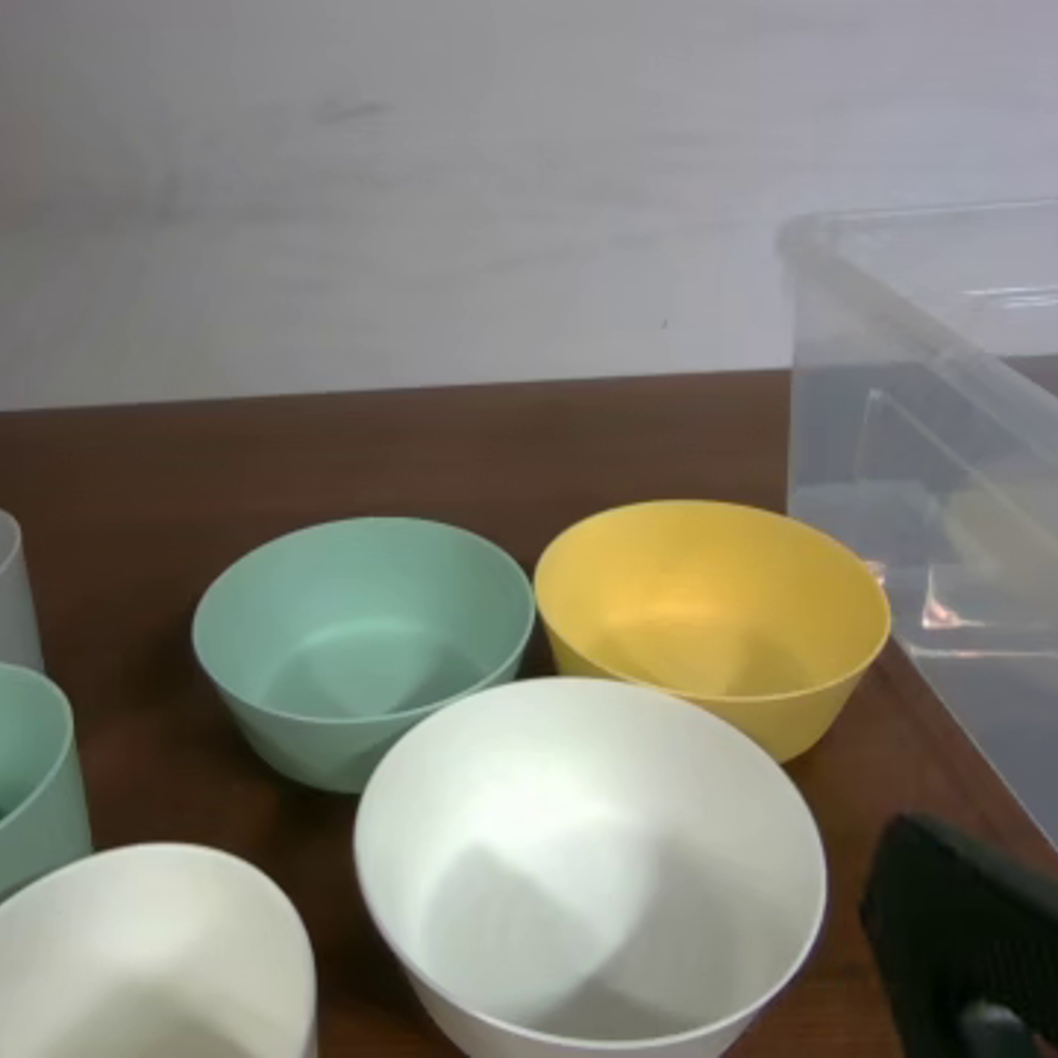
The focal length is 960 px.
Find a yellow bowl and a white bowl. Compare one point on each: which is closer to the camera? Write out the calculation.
Yellow bowl: at (709, 603), depth ≈ 38.9 cm
White bowl: at (142, 959), depth ≈ 23.9 cm
Comparison: 23.9 < 38.9
Answer: white bowl
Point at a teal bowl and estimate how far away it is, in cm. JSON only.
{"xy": [365, 621], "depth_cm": 39.3}
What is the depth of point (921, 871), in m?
0.09
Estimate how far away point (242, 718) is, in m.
0.31
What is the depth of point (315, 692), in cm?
36.7
